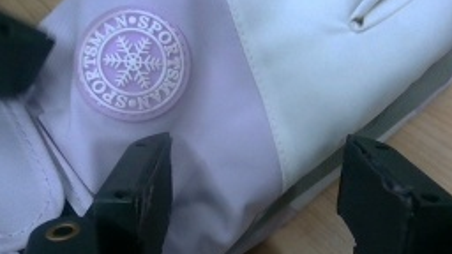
### In the camera view, does sliding the glove at pixel <242, 44> toward the round lilac badge at pixel <135, 64> mean moving it left or right?
left

### If the glove at pixel <242, 44> stays put and the round lilac badge at pixel <135, 64> is nudged so they separate, which way is the round lilac badge at pixel <135, 64> nudged, left or right, as the camera sees it?
left

